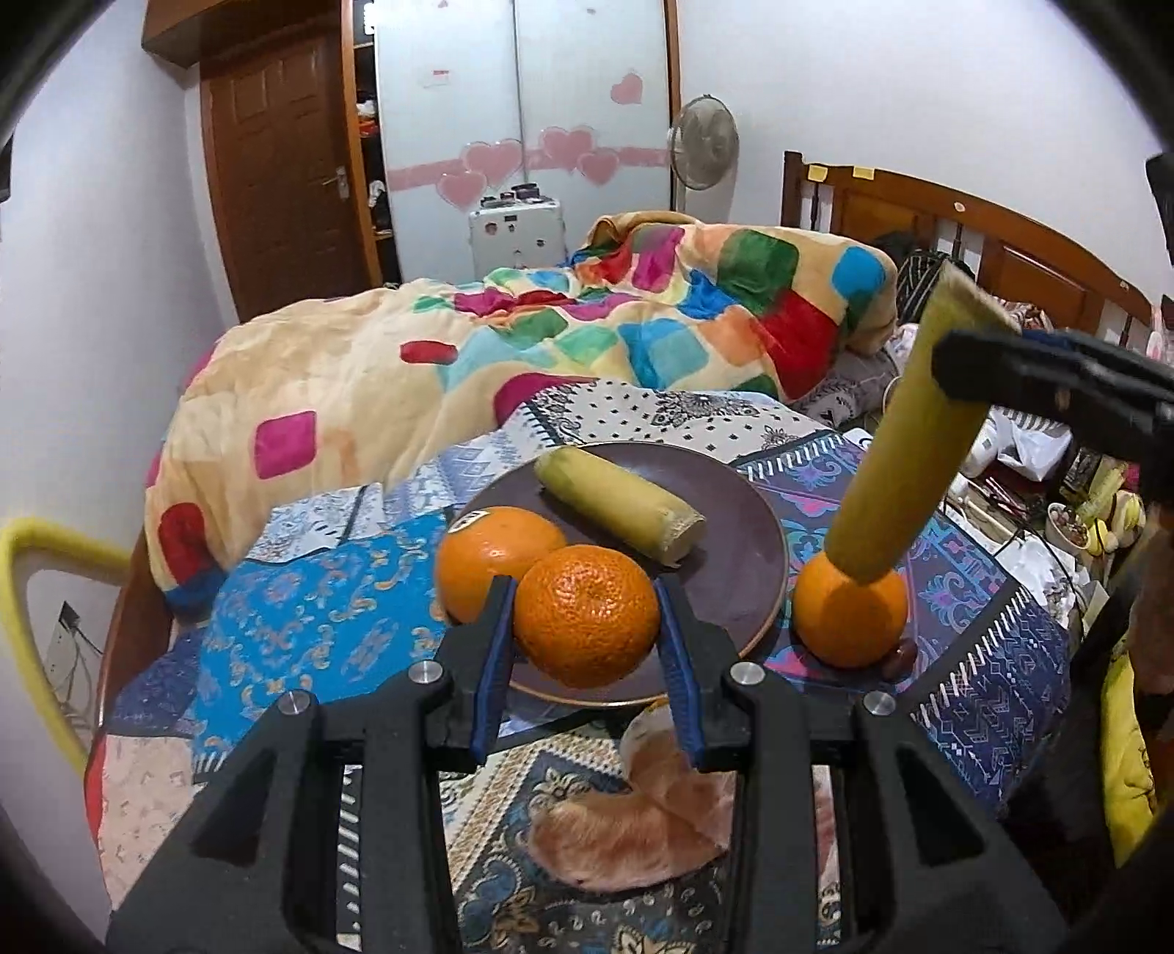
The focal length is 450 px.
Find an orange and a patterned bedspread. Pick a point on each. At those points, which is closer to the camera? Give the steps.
Orange: pixel (489, 558), depth ≈ 19.0 cm
Patterned bedspread: pixel (309, 610), depth ≈ 23.4 cm
Depths: 19.0 < 23.4
Answer: orange
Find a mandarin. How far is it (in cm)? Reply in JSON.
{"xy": [585, 615], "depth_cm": 9.4}
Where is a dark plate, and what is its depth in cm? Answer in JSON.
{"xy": [742, 544], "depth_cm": 24.5}
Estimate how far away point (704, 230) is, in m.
0.75
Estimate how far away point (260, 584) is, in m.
0.25
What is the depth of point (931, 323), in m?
0.09
